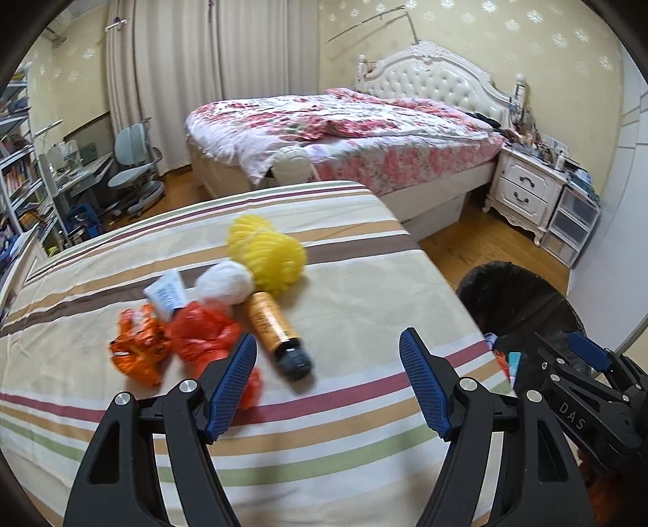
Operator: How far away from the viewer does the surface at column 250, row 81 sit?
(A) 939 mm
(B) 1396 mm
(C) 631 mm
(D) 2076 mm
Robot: D
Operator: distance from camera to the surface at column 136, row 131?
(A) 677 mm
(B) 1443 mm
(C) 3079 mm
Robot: B
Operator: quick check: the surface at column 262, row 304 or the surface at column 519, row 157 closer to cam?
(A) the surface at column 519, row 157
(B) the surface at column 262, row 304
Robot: B
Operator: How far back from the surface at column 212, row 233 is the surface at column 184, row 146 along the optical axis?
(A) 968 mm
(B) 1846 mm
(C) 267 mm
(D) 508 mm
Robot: B
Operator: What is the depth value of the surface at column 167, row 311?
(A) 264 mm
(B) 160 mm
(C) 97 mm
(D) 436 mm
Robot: B
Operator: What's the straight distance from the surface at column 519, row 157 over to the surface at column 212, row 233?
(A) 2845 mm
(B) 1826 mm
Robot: B
